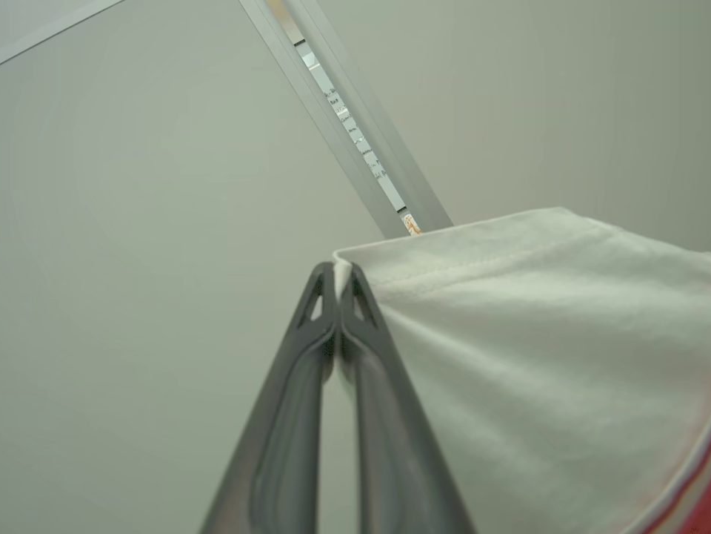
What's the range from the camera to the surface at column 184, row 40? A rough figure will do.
Depth: 0.46 metres.
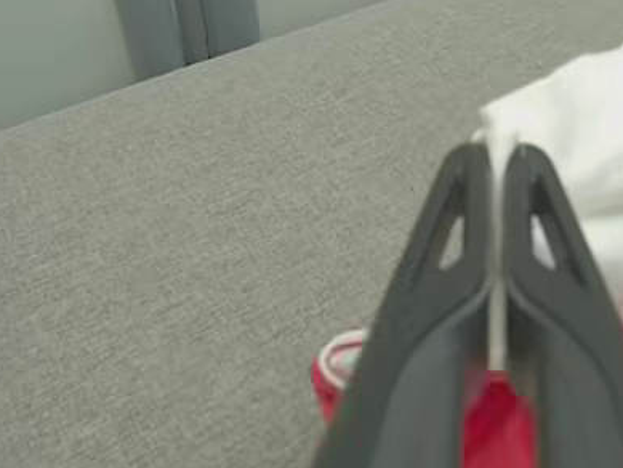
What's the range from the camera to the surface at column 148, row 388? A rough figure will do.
Depth: 0.27 metres.
